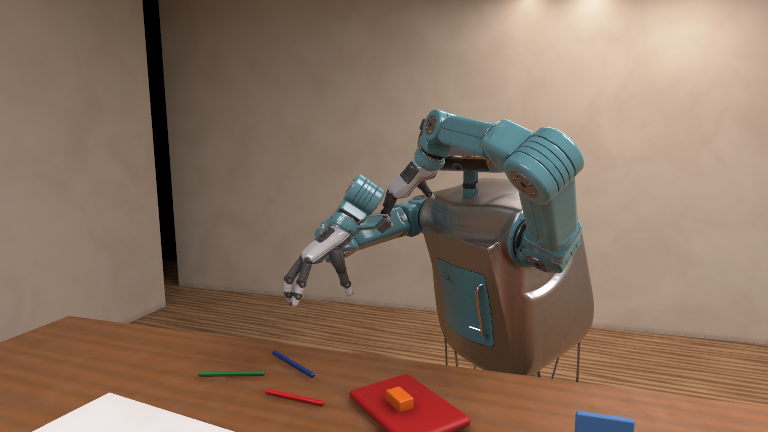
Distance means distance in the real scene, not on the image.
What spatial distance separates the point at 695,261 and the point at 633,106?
39.88 inches

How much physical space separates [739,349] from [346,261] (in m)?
2.529

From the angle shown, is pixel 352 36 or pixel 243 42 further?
pixel 243 42

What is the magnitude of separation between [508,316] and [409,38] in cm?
261.3

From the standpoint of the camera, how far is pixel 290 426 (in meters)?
0.870

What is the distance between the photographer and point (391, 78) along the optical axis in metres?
3.412

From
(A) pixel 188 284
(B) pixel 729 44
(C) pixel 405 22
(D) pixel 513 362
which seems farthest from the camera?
(A) pixel 188 284

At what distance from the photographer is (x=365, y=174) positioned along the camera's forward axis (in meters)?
3.573

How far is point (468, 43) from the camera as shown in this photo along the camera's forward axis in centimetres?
322.9

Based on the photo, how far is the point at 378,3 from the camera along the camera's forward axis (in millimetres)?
3359

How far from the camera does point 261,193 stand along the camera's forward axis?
3.845 metres

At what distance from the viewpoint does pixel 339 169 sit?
3.626 meters

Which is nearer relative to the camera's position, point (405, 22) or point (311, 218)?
point (405, 22)

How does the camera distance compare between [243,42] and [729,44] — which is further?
[243,42]

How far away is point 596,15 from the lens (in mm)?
2990

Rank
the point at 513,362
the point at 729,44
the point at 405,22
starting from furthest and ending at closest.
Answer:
the point at 405,22 → the point at 729,44 → the point at 513,362

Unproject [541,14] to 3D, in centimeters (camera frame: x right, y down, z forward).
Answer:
(96.8, -123.8, 307.7)

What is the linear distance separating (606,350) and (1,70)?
3584mm

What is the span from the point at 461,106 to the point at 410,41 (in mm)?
554

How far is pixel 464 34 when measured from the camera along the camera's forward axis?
3.228m

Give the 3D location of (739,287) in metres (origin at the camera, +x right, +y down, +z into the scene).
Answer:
(2.123, 0.427, 2.990)

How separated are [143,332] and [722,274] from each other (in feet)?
10.365

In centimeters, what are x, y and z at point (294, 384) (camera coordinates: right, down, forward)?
(-18.2, 34.2, 101.6)
